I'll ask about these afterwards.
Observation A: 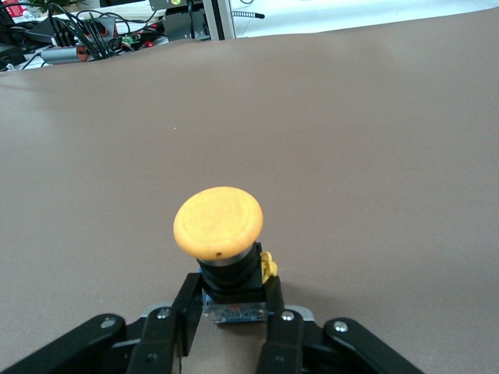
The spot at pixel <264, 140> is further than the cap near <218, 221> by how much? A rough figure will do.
0.17 meters
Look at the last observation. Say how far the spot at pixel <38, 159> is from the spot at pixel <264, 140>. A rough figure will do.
0.26 meters
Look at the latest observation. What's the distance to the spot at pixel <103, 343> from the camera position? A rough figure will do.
0.10 meters
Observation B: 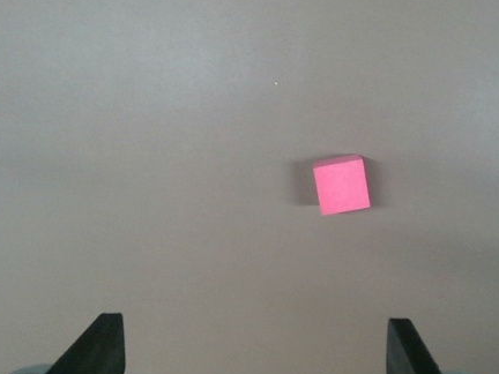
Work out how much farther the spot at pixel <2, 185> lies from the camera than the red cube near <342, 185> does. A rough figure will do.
0.13 meters
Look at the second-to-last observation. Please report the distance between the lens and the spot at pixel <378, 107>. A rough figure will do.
0.32 meters
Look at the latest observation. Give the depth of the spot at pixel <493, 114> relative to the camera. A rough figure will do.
0.54 meters
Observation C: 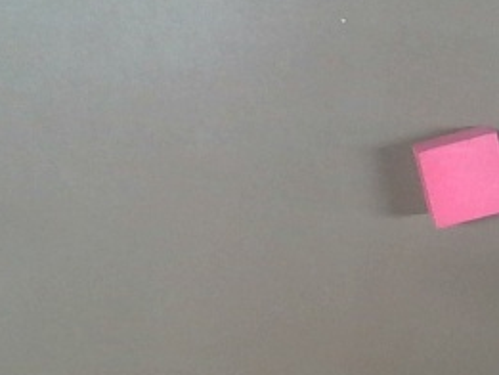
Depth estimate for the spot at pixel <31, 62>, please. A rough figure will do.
0.63 meters
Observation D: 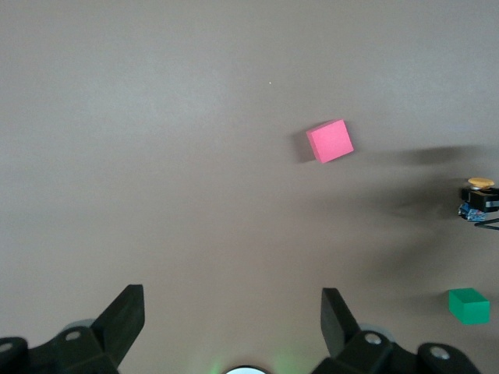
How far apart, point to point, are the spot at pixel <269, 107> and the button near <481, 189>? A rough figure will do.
0.41 meters
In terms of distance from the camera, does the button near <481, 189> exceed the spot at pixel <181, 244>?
no
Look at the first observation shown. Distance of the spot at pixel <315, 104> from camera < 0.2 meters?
no
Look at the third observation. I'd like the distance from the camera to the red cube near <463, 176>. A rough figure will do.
0.53 meters
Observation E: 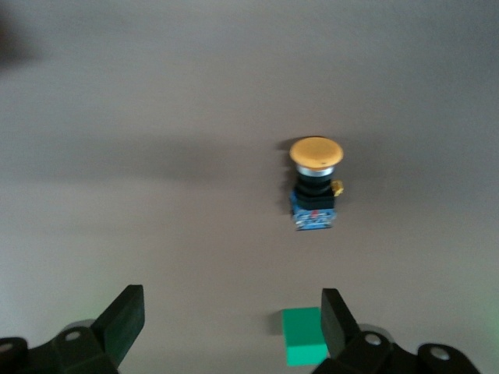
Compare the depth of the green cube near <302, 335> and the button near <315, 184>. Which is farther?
the green cube
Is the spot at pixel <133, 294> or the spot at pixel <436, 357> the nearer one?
the spot at pixel <436, 357>
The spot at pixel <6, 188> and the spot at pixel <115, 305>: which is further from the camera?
the spot at pixel <6, 188>
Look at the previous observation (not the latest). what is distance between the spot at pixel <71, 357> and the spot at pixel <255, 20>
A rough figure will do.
0.58 meters
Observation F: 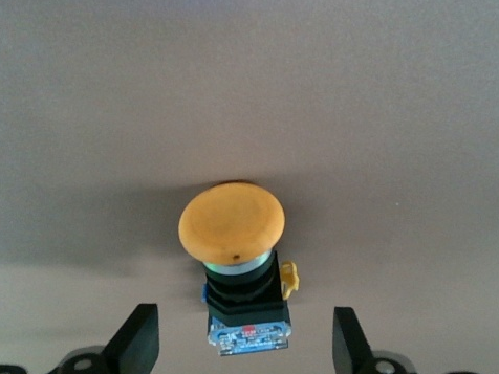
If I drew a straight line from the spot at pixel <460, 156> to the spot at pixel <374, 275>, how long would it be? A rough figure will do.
0.07 meters
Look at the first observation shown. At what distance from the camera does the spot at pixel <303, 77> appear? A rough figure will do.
0.39 meters
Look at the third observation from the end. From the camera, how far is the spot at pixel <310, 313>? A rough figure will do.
0.67 meters
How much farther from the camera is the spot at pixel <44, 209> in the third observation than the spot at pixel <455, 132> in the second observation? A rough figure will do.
0.10 meters
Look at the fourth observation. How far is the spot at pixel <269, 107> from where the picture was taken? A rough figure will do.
0.58 meters
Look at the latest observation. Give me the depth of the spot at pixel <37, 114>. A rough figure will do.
0.14 meters
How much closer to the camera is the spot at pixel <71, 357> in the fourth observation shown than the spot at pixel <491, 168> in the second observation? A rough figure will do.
0.46 meters
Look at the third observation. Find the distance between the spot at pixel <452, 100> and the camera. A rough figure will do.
0.58 meters
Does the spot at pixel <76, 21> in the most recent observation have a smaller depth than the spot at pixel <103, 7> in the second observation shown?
yes
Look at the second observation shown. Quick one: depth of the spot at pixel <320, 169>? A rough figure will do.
0.53 meters
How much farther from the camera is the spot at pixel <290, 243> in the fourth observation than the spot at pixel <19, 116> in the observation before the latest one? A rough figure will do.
0.40 meters
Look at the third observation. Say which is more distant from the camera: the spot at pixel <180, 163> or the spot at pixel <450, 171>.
the spot at pixel <180, 163>
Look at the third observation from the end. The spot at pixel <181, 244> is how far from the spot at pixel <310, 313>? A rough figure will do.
0.32 meters
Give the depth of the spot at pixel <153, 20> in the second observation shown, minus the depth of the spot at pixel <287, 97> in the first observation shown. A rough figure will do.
0.23 meters
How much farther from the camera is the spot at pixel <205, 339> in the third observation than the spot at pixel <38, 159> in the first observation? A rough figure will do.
0.30 meters
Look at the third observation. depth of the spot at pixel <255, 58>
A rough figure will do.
0.60 meters
